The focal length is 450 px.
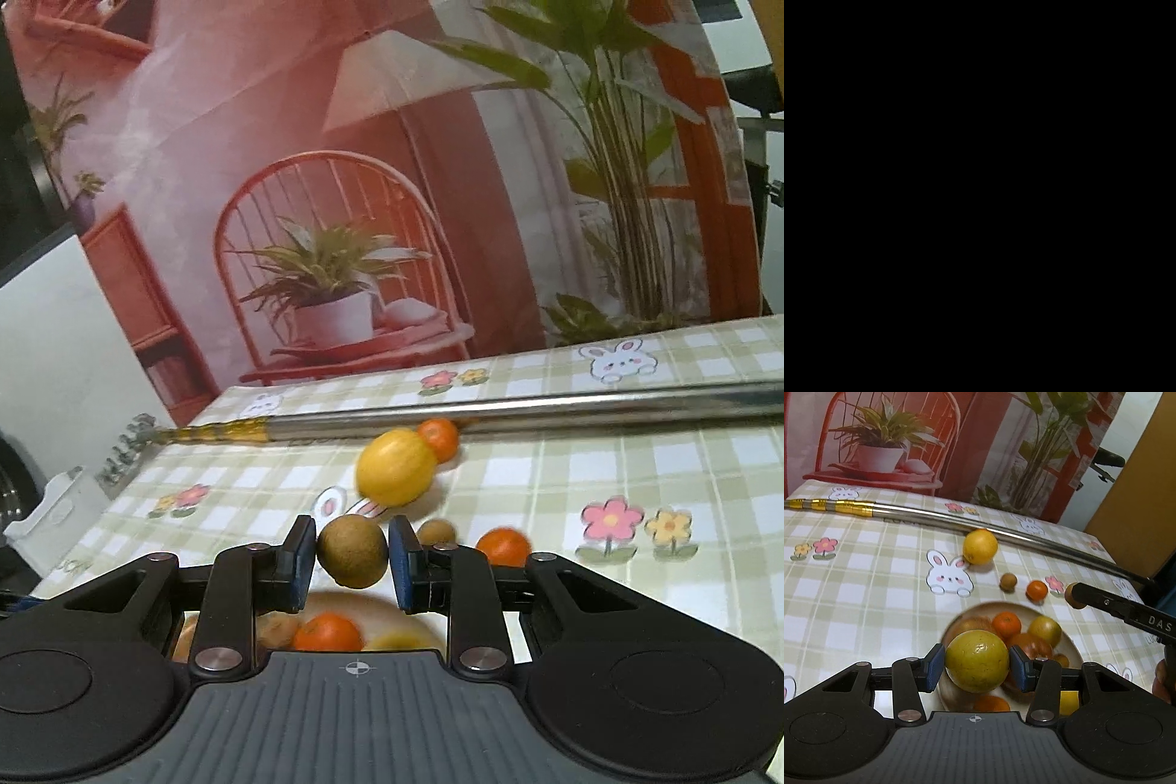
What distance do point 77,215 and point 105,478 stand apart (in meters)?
0.599

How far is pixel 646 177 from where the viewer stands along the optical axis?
516 mm

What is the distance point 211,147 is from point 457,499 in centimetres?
69.1

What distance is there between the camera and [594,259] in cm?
60.7

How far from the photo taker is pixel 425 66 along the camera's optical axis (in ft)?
1.703

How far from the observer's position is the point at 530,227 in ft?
2.015

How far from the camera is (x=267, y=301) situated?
0.790 meters

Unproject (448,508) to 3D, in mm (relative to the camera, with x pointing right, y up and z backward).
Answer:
(42, -86, -326)

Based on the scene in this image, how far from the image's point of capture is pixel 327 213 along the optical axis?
67.7cm

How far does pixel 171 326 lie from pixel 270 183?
0.391 m

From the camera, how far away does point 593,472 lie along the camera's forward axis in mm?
304

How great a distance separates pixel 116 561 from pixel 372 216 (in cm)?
58.8

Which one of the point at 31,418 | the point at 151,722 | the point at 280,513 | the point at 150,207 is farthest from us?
the point at 31,418

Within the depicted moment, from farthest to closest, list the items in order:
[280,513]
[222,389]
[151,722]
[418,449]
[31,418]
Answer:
1. [31,418]
2. [222,389]
3. [280,513]
4. [418,449]
5. [151,722]

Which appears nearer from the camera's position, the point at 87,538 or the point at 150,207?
the point at 87,538

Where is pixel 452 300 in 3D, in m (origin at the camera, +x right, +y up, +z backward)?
(0.099, 0.147, -0.710)

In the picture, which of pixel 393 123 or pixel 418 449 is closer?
pixel 418 449

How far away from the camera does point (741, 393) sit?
27.1 cm

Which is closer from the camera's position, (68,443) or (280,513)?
(280,513)

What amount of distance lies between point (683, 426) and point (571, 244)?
0.391 metres

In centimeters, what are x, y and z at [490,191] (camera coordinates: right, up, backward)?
(14.6, 29.0, -60.1)

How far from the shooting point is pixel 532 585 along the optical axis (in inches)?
3.37

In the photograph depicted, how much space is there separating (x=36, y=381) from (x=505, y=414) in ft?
5.025
